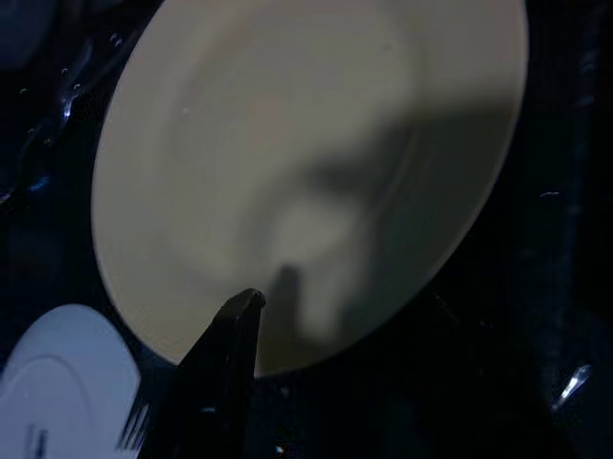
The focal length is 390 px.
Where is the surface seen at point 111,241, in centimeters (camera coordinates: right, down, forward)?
(-9.8, 0.6, 19.3)

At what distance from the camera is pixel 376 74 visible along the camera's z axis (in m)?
0.143

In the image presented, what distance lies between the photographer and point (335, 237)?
0.138m

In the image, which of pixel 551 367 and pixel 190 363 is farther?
pixel 551 367

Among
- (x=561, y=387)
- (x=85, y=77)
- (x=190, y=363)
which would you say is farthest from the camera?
(x=85, y=77)

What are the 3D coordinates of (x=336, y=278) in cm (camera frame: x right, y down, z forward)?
(0.9, 1.6, 12.8)

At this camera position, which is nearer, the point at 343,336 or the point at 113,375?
the point at 343,336

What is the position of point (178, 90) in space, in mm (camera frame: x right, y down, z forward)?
(-69, -74, 207)

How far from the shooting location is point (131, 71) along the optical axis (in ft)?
0.690

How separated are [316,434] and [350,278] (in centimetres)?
6.9

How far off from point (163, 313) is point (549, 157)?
155mm

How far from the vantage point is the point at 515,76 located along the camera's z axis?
10.2cm

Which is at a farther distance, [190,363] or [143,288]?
[143,288]

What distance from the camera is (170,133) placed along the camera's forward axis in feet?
0.672

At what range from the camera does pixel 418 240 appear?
0.371 feet

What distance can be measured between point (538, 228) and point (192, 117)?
0.166 metres

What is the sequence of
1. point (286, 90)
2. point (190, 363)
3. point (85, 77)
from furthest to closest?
point (85, 77) → point (286, 90) → point (190, 363)

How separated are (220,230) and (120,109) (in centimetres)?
10.0

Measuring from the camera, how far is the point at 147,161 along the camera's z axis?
0.668 ft

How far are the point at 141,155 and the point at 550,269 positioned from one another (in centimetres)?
19.1

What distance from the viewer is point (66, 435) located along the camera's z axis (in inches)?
9.02

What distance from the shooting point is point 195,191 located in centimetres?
18.6
